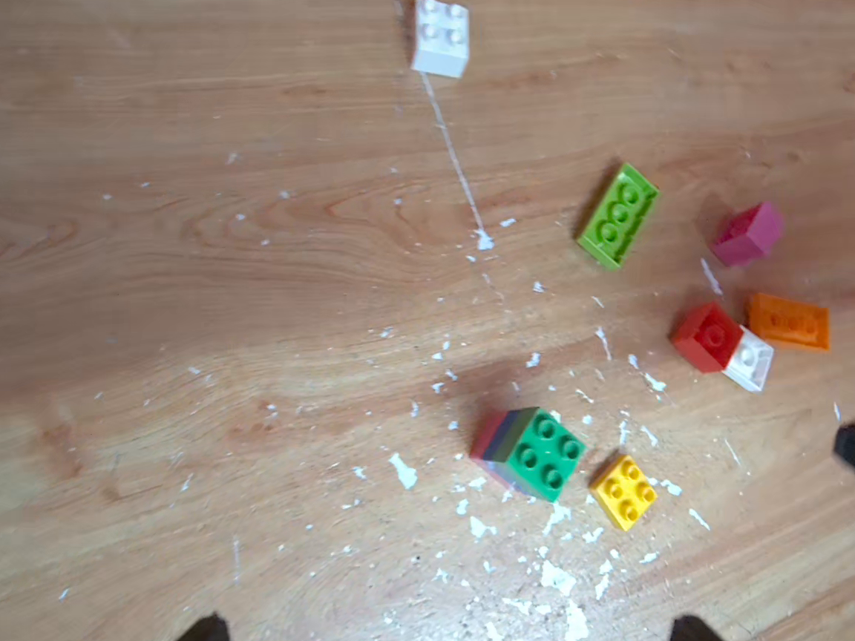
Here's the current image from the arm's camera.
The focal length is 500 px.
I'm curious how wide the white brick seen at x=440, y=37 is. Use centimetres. 3.3 cm.
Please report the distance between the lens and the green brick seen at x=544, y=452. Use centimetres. 24.2 cm.
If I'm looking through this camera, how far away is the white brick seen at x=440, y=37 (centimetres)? 29.9 cm.
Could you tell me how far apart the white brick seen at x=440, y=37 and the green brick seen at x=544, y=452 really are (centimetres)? 23.6 cm.
